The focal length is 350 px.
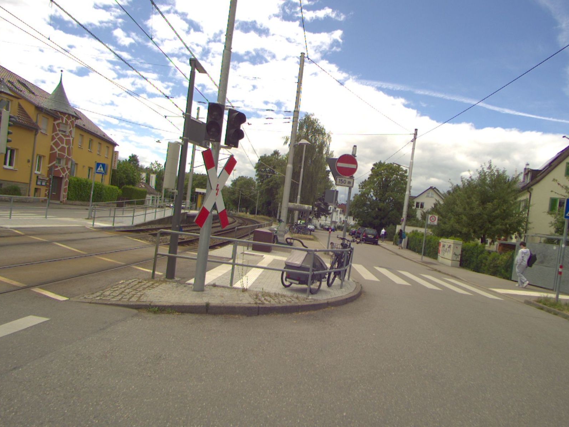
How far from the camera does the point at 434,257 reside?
24.8m

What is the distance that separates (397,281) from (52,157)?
3399cm

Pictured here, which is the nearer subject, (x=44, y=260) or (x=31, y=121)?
(x=44, y=260)

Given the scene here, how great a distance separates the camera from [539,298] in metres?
11.7

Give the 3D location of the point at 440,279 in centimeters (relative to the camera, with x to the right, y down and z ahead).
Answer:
(651, 263, 1420)

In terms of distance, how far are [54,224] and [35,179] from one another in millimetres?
20690

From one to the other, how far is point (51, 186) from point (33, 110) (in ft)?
21.0

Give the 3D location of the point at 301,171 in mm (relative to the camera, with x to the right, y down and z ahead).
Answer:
(2208, -5117, 44911)

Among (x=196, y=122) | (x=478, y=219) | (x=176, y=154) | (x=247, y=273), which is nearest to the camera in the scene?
(x=176, y=154)

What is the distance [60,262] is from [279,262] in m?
6.23

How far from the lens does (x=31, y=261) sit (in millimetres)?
7484

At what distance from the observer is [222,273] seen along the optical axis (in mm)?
8108

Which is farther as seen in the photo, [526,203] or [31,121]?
[31,121]

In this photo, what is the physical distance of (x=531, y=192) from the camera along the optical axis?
27926 millimetres

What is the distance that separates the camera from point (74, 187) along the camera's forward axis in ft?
120

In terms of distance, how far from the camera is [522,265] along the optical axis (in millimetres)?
13864

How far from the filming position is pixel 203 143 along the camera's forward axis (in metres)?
7.56

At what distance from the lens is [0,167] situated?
28.2 meters

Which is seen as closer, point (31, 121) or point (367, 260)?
point (367, 260)

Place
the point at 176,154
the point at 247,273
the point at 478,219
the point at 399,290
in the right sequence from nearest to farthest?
the point at 176,154, the point at 247,273, the point at 399,290, the point at 478,219

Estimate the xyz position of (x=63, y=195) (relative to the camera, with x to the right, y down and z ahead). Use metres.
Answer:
(-20.84, -1.64, 34.59)

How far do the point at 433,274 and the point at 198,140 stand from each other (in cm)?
1263

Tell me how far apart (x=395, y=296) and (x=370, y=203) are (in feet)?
173
